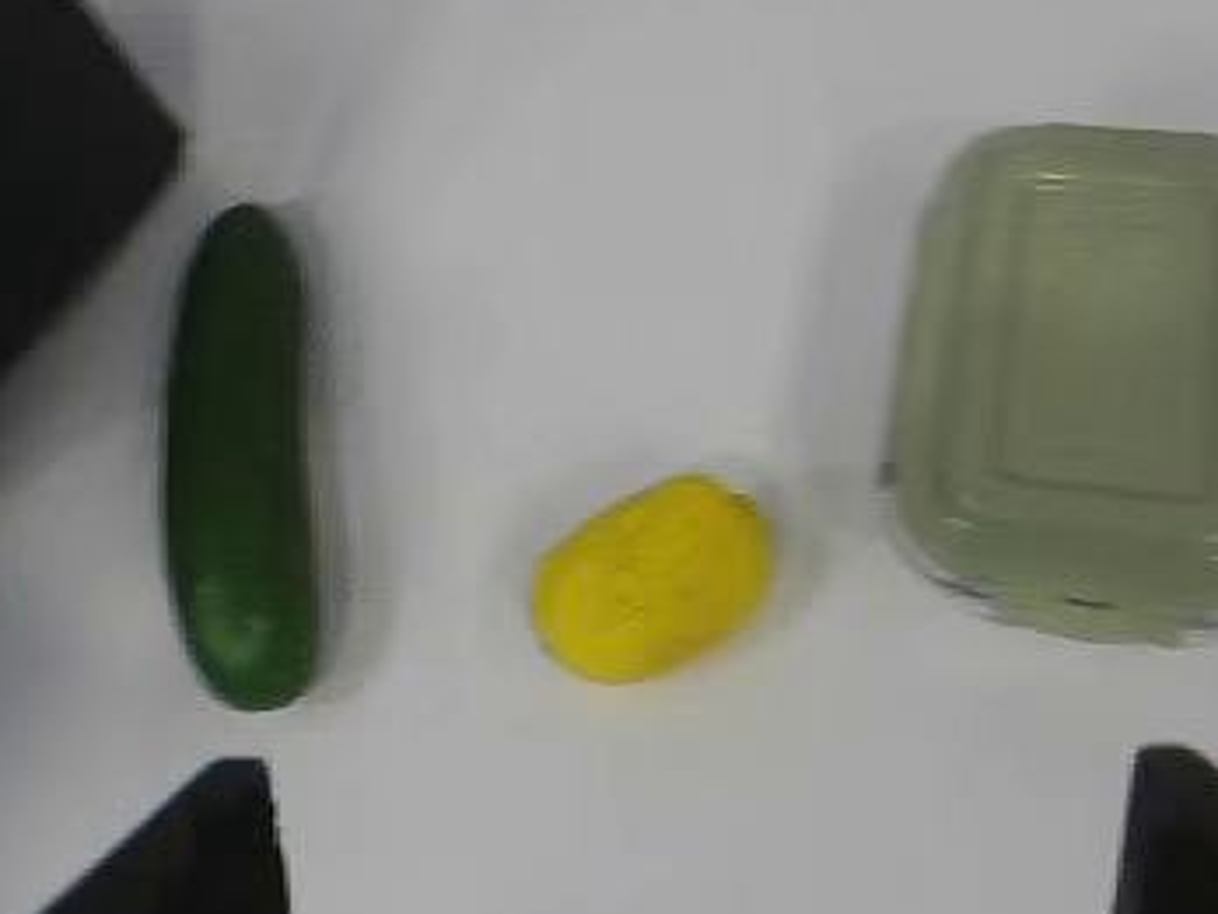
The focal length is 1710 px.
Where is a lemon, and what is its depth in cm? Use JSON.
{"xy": [656, 579], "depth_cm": 44.3}
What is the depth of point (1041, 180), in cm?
45.9
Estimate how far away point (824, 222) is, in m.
0.540
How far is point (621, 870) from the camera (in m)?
0.447
